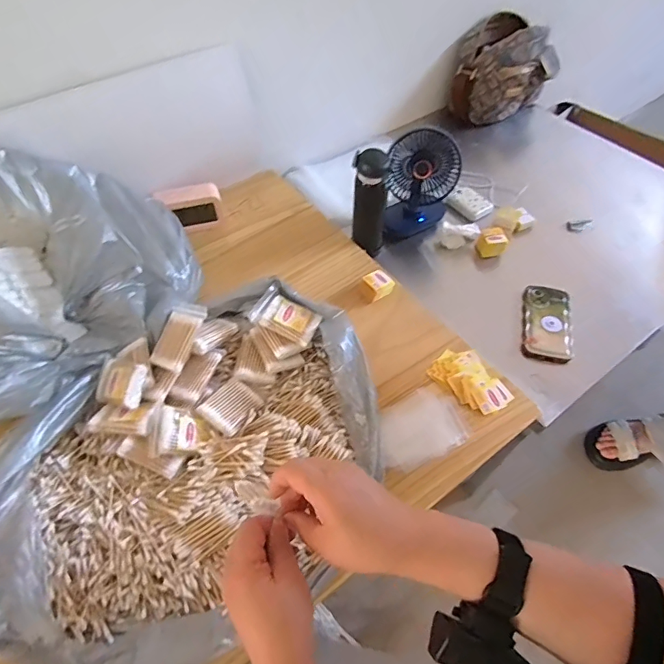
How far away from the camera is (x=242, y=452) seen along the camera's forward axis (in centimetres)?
54.6

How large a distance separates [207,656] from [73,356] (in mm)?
387

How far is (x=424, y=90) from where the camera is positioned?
1284 millimetres

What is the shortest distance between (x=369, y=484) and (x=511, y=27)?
53.68 inches

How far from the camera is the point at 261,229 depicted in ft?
3.148

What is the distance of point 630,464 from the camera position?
1.148 meters

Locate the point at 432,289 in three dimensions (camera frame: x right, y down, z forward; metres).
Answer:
(0.248, -0.104, 1.129)

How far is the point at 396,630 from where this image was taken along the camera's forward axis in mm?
977

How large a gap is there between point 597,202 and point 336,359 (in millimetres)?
1192

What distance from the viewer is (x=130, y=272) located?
69.8 cm

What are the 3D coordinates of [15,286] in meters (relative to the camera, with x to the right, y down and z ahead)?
(-0.469, -0.067, 0.667)

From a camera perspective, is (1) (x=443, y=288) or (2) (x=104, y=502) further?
(1) (x=443, y=288)

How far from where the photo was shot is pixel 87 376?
1.913 feet

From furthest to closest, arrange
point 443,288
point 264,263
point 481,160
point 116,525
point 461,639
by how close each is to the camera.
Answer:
point 481,160
point 443,288
point 264,263
point 116,525
point 461,639

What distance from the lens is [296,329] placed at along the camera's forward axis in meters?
0.622

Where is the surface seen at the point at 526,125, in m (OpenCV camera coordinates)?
(0.590, -0.625, 1.396)

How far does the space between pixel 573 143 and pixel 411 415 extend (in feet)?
3.745

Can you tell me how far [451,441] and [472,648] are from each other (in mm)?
326

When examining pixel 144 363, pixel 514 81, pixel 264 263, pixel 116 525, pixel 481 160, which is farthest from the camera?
pixel 481 160

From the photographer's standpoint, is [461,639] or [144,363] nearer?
[461,639]

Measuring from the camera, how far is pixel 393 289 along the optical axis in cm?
82.8

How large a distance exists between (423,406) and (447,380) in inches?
3.31
